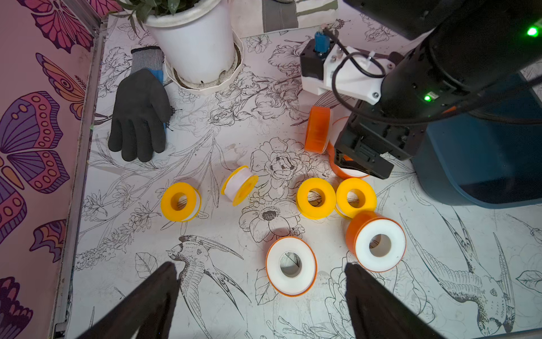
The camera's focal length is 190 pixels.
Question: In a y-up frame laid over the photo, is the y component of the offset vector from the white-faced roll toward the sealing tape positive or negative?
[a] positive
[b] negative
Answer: [a] positive

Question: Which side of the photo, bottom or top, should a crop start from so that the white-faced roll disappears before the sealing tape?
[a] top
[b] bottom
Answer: [b] bottom

